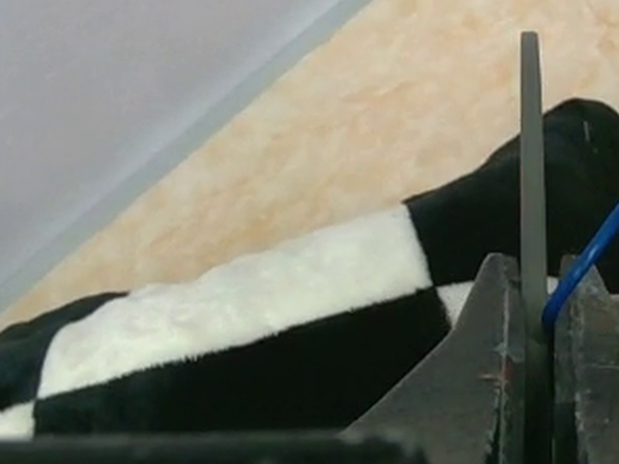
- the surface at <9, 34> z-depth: 60 cm
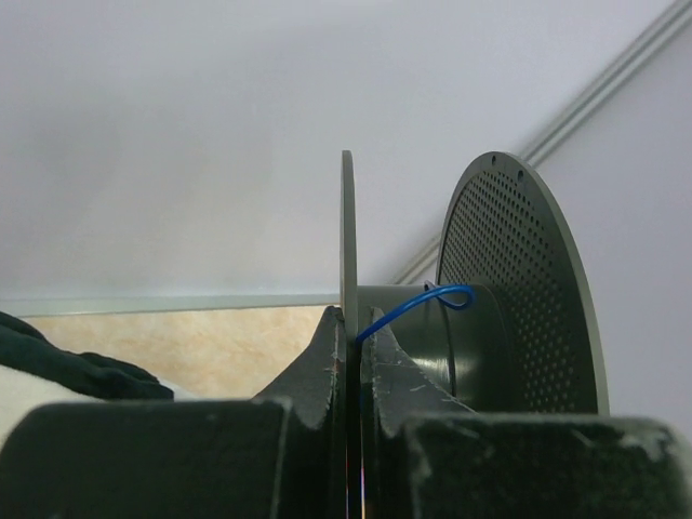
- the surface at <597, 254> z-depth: 79 cm
